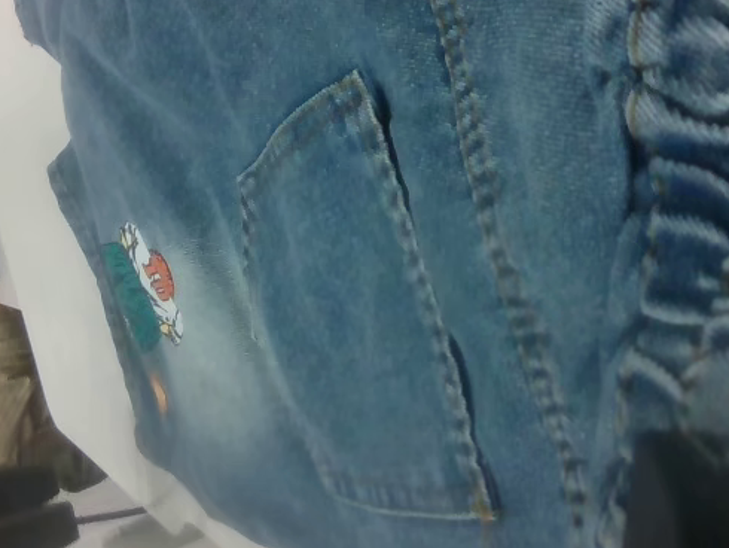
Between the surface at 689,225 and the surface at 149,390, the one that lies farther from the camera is the surface at 149,390.
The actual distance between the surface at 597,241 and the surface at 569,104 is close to 0.025 metres.
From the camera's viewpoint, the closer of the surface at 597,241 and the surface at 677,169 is the surface at 677,169.
